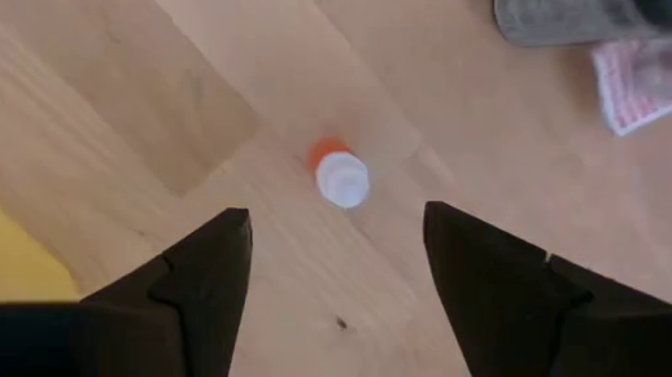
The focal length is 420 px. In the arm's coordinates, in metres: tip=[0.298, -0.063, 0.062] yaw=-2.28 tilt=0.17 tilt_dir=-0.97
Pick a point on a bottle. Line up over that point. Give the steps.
Bottle: at (341, 174)
Where the gripper would land: (329, 188)
Offset right in the image ≈ 0.004 m
Offset up in the image ≈ 0.005 m
Image right, in the arm's axes = (cos(yaw), sin(yaw)) = (cos(-2.28), sin(-2.28)) = (-0.651, -0.759)
Image up, in the arm's axes = (-sin(yaw), cos(yaw)) = (0.759, -0.651)
Move = offset right × image right + offset up × image up = 0.004 × (-0.651, -0.759) + 0.005 × (0.759, -0.651) = (0.001, -0.006) m
New position = tip + move = (0.298, -0.063) + (0.001, -0.006) = (0.299, -0.069) m
Length of the move = √(0.001² + (-0.006)²) = 0.006 m
Lined up to begin with (within 0.02 m)? 0.006 < 0.02, so yes
